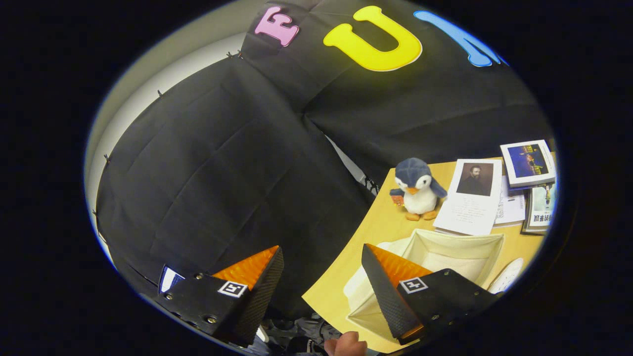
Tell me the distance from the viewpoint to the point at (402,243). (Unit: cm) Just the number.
44.6

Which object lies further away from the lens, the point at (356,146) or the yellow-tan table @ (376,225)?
point at (356,146)

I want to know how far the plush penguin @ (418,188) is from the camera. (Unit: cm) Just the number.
37.7

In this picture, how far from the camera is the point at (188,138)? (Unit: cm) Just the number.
67.0

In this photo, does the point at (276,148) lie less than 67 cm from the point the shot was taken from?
No.

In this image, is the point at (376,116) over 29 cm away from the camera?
Yes.

